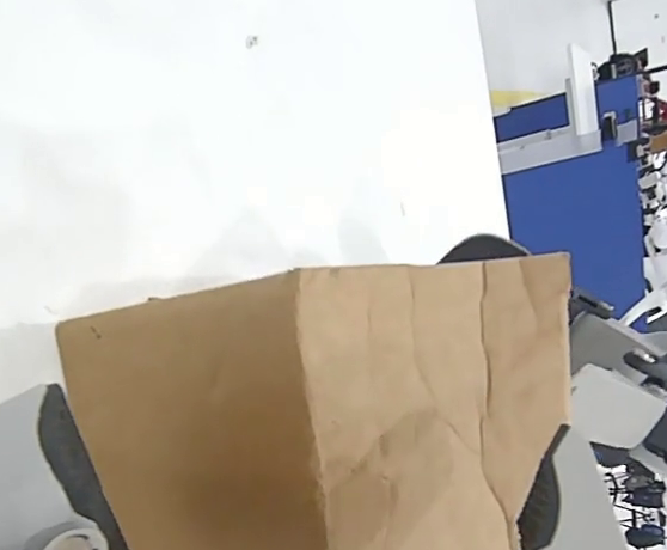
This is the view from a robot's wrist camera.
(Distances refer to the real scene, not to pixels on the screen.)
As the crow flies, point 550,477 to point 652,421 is 12cm.
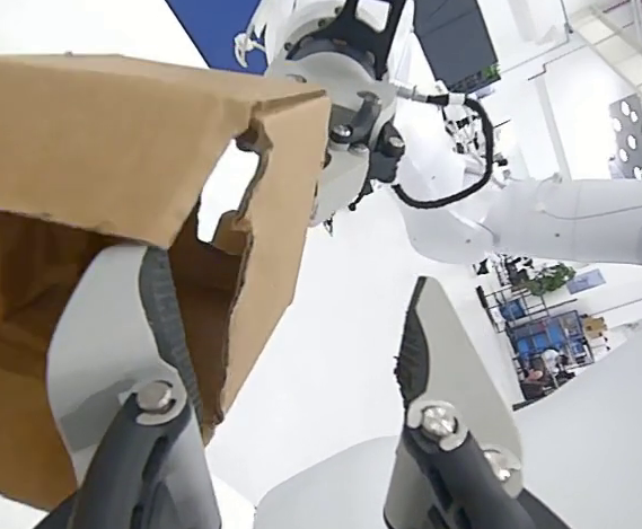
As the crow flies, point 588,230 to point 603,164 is 684cm.
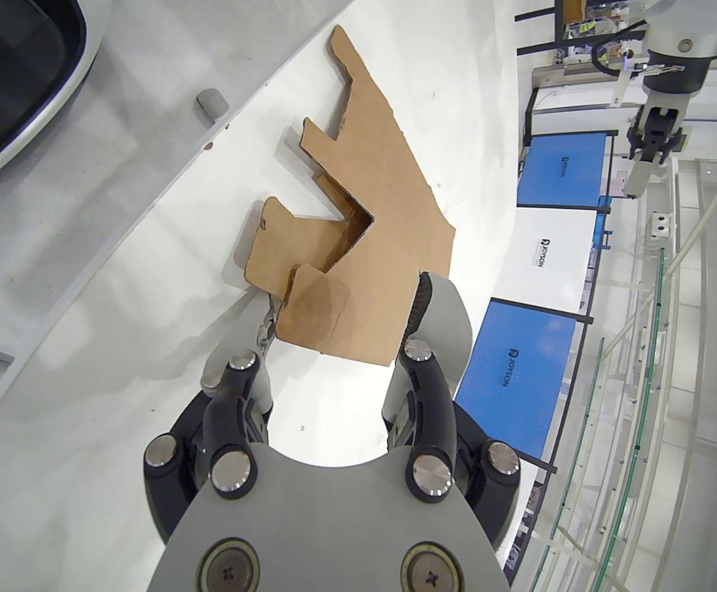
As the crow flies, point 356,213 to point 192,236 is 10cm.
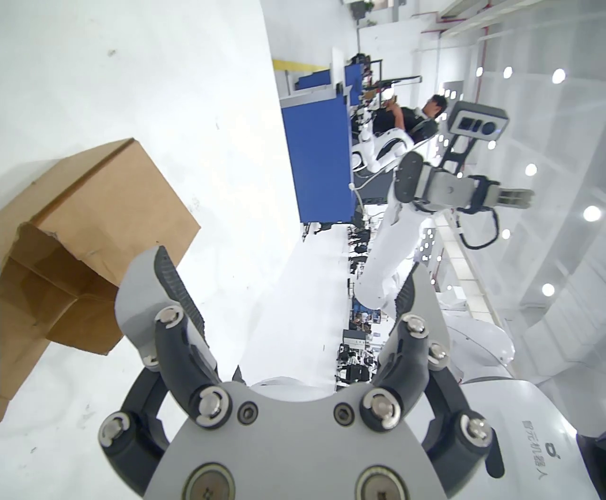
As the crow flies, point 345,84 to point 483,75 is 580cm.
